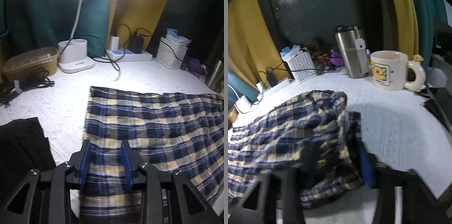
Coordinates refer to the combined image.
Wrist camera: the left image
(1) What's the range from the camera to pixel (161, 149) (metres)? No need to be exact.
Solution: 0.16 m
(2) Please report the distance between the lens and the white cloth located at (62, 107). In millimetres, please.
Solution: 202 mm
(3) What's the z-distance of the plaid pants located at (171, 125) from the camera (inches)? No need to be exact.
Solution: 8 in
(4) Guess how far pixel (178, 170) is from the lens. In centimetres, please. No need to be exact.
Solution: 7 cm
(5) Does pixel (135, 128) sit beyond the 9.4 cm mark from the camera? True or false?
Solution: true
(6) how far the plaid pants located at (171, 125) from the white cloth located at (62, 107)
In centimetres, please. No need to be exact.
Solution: 21 cm
